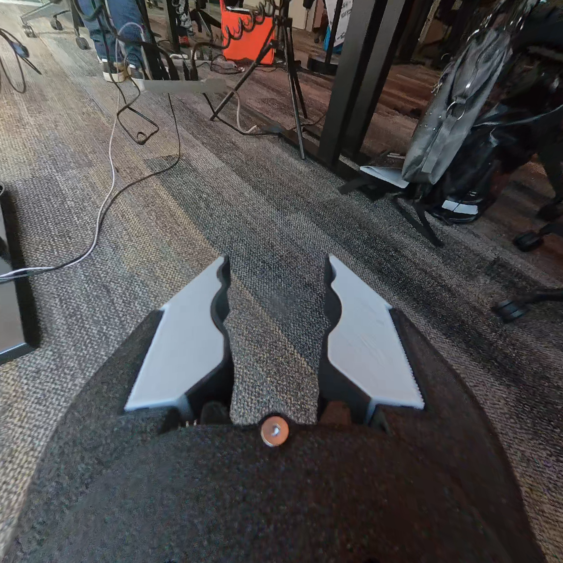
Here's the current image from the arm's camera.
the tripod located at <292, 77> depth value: 36.6 in.
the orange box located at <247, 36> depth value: 73.6 in.
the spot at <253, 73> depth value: 71.9 in.
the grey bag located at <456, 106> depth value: 23.8 in.
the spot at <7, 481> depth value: 12.2 in.
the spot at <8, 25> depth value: 69.9 in.
